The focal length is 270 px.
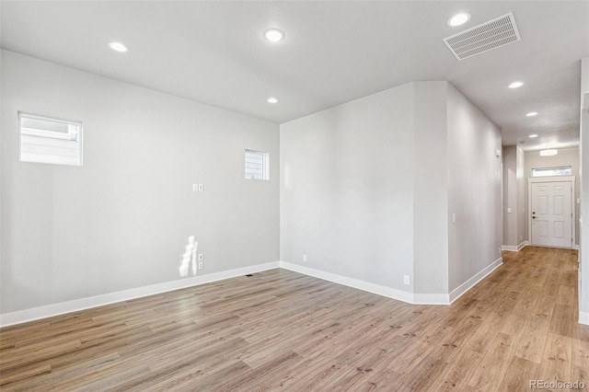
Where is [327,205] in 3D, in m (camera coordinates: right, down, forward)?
(0.61, 0.18, 5.07)

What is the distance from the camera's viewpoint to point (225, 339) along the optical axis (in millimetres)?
2824

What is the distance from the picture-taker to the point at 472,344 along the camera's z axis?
2.72 m

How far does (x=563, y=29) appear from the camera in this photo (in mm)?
2658

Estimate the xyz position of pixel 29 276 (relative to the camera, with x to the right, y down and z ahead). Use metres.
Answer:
(-3.11, 0.95, 3.21)

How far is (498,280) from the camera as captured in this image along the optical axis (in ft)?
16.2

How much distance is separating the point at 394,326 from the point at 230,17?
363 centimetres

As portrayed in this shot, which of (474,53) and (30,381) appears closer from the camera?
(30,381)

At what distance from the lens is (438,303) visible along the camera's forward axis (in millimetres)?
3781

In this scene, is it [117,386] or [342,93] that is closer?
[117,386]

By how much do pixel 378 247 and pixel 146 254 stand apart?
3.54 m

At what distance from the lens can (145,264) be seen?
162 inches

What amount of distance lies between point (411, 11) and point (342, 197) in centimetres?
291

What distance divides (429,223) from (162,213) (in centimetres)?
401

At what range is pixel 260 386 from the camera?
82.4 inches

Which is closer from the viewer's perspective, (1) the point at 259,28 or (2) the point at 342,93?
(1) the point at 259,28

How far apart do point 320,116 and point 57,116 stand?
155 inches

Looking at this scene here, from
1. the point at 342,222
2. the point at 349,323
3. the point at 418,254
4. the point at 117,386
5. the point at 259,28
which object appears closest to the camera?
the point at 117,386

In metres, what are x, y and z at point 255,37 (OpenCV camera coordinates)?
(-0.40, -1.64, 2.81)

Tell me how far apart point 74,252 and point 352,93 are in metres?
4.50

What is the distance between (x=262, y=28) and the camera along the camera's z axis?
2674 millimetres

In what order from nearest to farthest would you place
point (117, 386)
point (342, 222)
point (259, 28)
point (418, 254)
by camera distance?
point (117, 386)
point (259, 28)
point (418, 254)
point (342, 222)

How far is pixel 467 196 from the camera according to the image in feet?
14.5
